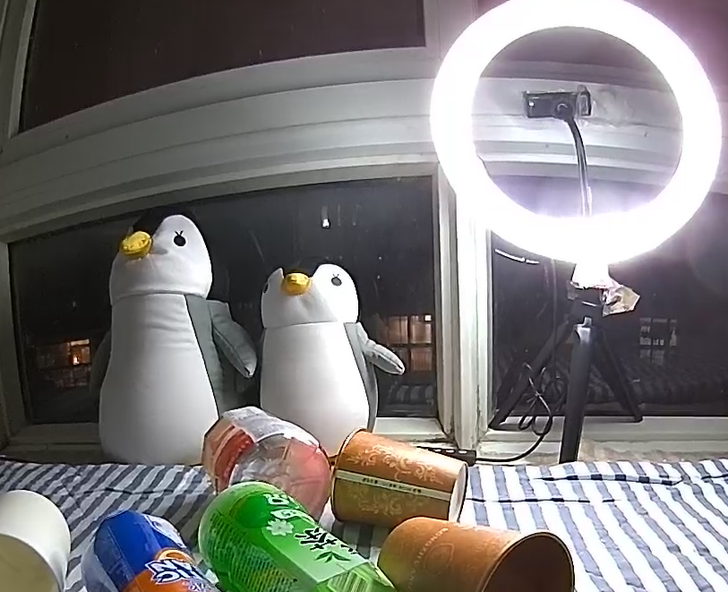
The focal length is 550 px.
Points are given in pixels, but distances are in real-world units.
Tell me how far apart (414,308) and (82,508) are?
1.375ft

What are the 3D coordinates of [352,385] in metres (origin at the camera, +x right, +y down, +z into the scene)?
(-0.012, 0.090, 0.553)

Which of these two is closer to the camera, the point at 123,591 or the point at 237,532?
the point at 123,591

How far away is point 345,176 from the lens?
630mm

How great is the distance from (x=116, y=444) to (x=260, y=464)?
27.6 centimetres

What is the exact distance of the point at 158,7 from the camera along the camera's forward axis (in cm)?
65.7

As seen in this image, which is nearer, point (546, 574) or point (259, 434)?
point (546, 574)

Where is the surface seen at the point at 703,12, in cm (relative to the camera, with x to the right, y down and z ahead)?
(40.5, -39.9, 54.7)

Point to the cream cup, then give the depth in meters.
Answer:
(11, 567), 0.235 meters

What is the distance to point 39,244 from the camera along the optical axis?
73.2 centimetres

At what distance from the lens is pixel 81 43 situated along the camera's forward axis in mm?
678

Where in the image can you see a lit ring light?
[578, 128]

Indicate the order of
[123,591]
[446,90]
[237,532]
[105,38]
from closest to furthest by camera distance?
[123,591]
[237,532]
[446,90]
[105,38]

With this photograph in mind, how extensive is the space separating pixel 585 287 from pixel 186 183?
0.462 meters

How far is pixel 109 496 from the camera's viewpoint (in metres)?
0.457

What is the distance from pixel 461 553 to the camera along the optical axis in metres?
0.219

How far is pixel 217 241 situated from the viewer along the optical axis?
0.672 meters

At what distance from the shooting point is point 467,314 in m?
0.589

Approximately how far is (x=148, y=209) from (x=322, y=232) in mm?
237
